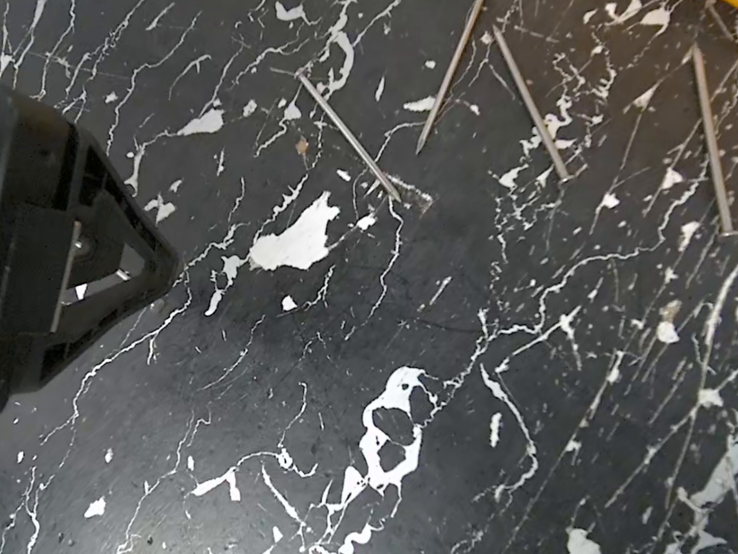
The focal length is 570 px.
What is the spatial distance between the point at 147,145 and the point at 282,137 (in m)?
0.068

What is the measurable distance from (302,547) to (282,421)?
0.044m

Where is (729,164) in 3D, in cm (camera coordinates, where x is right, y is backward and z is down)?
(12.7, -22.2, -3.6)

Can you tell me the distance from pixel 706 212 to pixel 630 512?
0.335 feet

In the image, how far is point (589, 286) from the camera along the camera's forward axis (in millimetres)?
215

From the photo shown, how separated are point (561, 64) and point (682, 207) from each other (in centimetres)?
7.1

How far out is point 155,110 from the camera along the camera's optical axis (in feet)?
0.903

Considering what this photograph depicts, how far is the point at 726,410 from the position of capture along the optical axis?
0.194m

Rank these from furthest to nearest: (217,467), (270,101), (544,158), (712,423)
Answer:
(270,101) → (544,158) → (217,467) → (712,423)

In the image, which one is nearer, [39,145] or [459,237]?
[39,145]

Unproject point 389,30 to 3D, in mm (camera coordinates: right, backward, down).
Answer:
(7, -267, -101)

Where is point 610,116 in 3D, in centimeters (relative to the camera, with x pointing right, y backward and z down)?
(9.1, -23.5, -5.6)

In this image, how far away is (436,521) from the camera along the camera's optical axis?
0.196 metres

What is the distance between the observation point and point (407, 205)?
0.237 meters

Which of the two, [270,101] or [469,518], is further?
[270,101]

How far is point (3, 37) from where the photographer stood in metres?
0.309

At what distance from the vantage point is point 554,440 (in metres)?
0.199

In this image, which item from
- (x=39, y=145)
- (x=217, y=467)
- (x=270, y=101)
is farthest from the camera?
(x=270, y=101)

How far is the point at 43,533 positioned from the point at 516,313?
0.204 m

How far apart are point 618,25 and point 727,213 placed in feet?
0.275

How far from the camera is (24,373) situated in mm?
131

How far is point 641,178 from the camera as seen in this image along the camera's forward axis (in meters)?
0.225

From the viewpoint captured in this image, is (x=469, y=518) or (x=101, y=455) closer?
(x=469, y=518)
